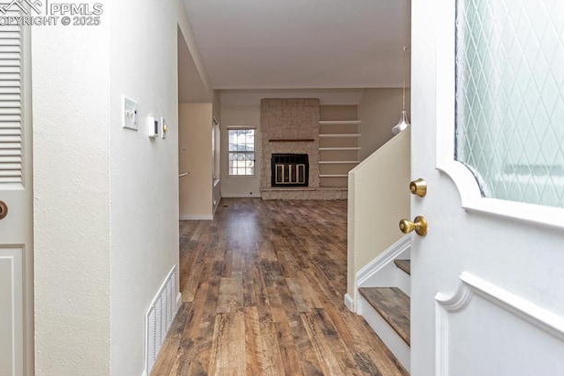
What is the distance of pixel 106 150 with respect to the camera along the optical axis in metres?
1.21

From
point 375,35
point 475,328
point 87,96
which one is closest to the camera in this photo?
point 475,328

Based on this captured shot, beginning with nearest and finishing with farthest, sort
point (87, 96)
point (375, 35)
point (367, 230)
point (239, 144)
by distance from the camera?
point (87, 96) → point (367, 230) → point (375, 35) → point (239, 144)

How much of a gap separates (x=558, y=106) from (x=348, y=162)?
10325mm

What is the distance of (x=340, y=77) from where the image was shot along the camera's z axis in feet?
19.7

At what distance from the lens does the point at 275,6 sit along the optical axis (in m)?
3.18

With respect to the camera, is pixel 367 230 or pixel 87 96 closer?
pixel 87 96

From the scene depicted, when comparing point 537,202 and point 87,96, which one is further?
point 87,96

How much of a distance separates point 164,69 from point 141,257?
1.12m

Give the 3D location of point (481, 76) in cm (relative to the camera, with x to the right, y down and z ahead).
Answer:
(50, -28, 95)

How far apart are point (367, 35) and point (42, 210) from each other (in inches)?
144

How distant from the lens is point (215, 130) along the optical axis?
873 centimetres

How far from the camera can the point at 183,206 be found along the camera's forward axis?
6661mm

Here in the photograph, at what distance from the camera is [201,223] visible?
624 cm

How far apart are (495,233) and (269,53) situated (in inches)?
166

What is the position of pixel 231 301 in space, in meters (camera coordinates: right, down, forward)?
(-0.36, 0.81, 2.72)

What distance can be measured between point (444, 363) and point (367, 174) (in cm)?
154

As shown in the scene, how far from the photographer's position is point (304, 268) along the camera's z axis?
361 centimetres

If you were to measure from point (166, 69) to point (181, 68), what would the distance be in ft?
6.23

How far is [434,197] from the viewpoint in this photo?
3.49ft

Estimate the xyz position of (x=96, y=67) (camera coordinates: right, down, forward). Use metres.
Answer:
(-0.58, -0.38, 1.19)

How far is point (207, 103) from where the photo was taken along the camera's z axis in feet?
21.7

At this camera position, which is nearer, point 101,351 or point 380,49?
point 101,351
